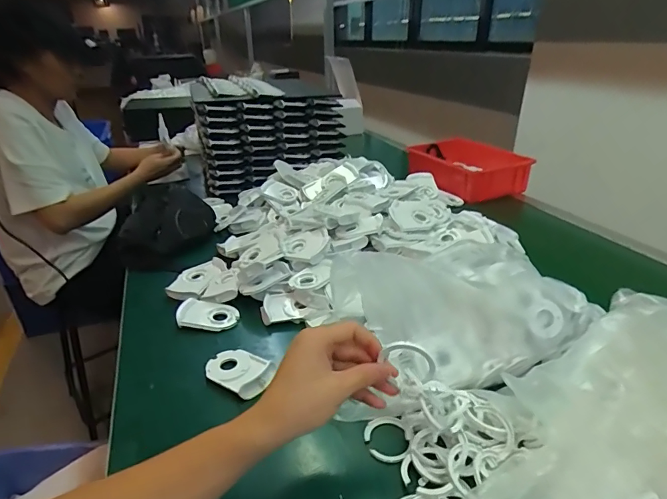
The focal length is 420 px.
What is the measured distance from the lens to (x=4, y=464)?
1.055 m

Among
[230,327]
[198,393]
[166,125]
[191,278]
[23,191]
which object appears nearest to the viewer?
[198,393]

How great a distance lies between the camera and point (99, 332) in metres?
1.879

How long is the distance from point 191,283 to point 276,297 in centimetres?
15.2

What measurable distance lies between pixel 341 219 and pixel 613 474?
0.511 meters

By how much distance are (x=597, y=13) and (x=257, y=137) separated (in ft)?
3.936

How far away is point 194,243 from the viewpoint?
818 mm

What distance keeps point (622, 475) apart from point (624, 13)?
157.0cm

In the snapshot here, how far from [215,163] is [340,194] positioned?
386mm

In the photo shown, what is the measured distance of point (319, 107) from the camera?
1.113 metres

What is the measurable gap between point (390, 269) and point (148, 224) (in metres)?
0.570

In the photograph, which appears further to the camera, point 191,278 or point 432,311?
point 191,278

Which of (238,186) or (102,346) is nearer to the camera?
(238,186)

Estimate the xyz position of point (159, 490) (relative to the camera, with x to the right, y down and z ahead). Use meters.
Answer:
(-0.131, 0.181, 0.316)

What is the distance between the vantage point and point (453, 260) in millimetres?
598

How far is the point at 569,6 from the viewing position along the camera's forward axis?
4.541 feet

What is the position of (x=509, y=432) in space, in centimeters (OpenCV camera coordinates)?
(16.9, 17.6, 40.4)

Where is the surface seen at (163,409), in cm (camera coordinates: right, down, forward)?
(-19.3, 18.2, 47.7)

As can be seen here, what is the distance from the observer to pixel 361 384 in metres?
0.363

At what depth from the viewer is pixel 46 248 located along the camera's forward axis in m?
1.029

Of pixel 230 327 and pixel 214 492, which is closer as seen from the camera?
pixel 214 492

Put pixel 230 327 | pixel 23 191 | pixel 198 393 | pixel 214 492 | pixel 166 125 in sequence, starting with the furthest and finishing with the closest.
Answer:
pixel 166 125
pixel 23 191
pixel 230 327
pixel 198 393
pixel 214 492

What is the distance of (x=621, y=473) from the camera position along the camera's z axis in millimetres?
305
